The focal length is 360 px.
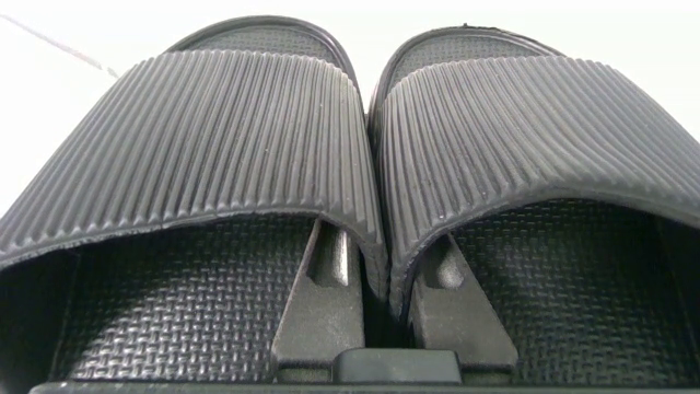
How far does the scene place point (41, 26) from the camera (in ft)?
1.20

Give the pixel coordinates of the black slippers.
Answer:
[251, 130]

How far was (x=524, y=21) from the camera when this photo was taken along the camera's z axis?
1.216 feet

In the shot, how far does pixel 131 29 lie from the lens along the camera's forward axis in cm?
36.0

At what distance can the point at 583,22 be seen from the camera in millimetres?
362

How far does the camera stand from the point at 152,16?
0.37 metres

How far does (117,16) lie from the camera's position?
37.2 cm

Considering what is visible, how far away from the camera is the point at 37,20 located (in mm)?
372
